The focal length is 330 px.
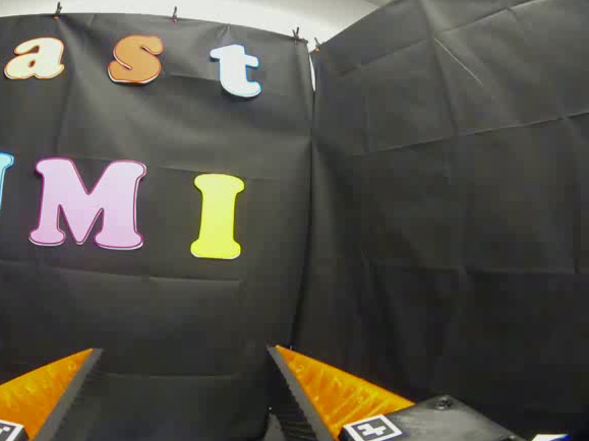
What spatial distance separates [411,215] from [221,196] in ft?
1.943

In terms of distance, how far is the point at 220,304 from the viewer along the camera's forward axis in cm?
99.9

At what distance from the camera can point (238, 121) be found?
1128 mm

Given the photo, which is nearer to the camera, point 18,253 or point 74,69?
point 18,253

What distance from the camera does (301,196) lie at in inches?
46.81

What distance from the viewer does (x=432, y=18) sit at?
32.64 inches

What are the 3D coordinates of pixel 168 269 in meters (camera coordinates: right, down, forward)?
(-0.371, 0.173, 0.936)

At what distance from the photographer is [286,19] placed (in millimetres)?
1386

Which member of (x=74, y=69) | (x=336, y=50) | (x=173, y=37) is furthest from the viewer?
(x=336, y=50)

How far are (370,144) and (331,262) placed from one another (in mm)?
451

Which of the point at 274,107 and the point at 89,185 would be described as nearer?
the point at 89,185

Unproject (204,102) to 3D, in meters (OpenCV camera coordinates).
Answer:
(-0.294, -0.482, 1.078)

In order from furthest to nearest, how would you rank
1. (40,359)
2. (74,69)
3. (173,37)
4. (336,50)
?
(336,50) > (173,37) > (74,69) > (40,359)

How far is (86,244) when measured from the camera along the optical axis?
83.1 cm

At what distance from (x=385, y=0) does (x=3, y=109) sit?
8.381 feet

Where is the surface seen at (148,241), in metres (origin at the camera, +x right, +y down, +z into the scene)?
(-0.431, 0.074, 0.920)

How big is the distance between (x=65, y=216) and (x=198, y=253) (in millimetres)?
433

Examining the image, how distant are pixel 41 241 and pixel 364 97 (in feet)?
3.865

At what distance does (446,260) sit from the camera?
0.805 metres

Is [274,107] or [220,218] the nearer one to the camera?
[220,218]

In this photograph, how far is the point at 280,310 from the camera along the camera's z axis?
43.49 inches

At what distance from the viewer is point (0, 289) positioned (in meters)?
0.677

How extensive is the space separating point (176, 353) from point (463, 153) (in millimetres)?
1052
